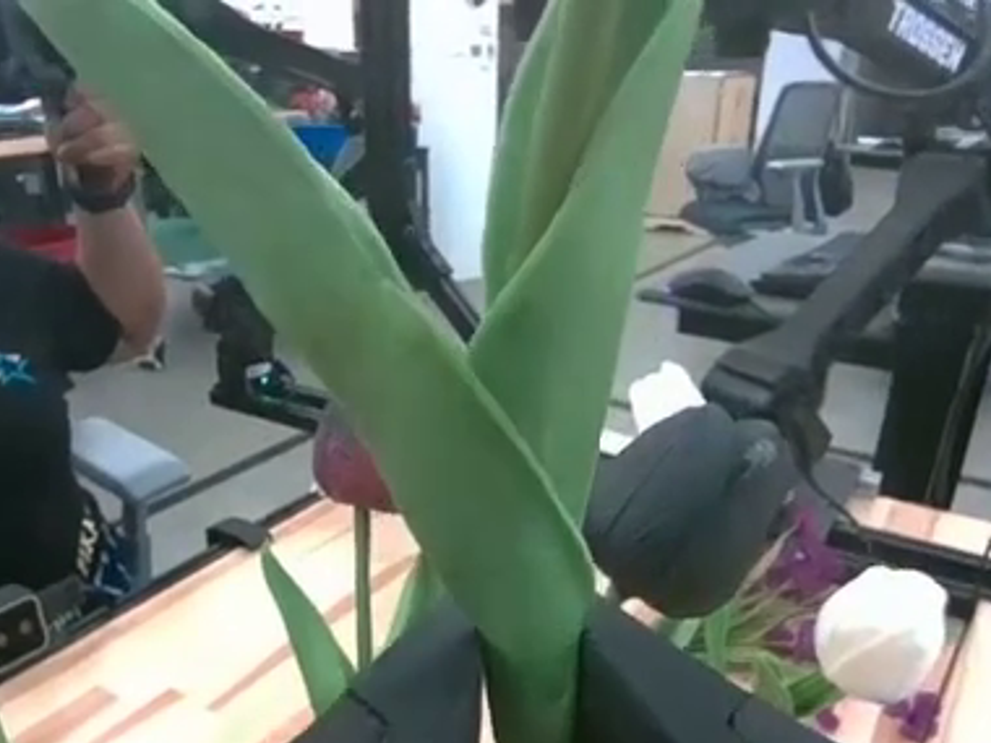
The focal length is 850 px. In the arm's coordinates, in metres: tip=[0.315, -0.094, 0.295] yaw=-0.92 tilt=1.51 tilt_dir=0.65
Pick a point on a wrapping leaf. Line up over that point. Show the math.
Wrapping leaf: at (535, 684)
Spot straight below the gripper: (517, 616)
Gap right in the picture ≈ 0.001 m
Gap up in the picture ≈ -0.016 m
Picture right, in the arm's axes = (cos(yaw), sin(yaw)) = (cos(-0.92), sin(-0.92)) = (0.606, -0.796)
Picture up, in the arm's axes = (-sin(yaw), cos(yaw)) = (0.796, 0.606)
Move = gap right * picture right + gap up * picture up = 0.001 * (0.606, -0.796) + (-0.016) * (0.796, 0.606) = (-0.012, -0.010) m
Target = tip + move = (0.315, -0.094) + (-0.012, -0.010) = (0.303, -0.104) m
Length of the move = sqrt((-0.012)^2 + (-0.010)^2) = 0.016 m
Lined up to begin with (within 0.02 m)? 0.016 < 0.02, so yes
